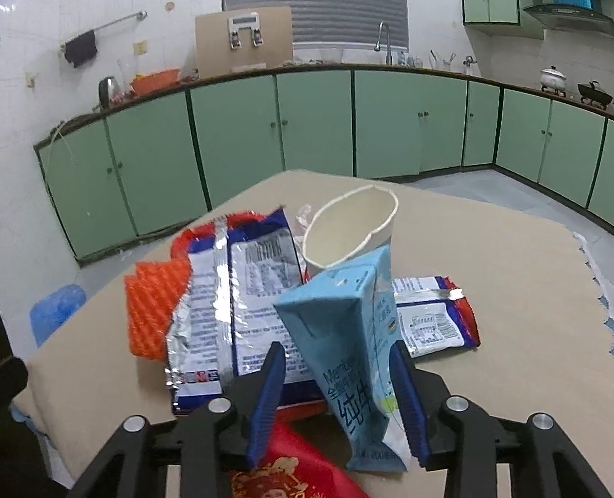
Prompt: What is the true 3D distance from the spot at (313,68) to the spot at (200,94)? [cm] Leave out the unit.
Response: 59.9

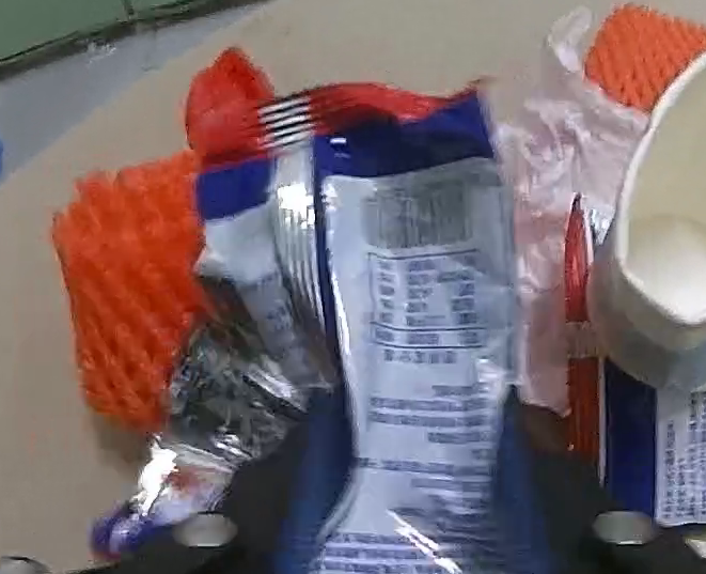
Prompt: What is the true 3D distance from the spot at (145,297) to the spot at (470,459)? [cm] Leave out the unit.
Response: 8.6

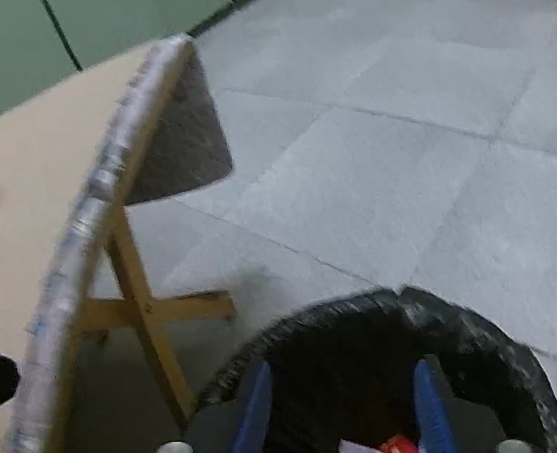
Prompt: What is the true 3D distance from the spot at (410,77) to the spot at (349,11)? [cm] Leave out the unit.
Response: 73.9

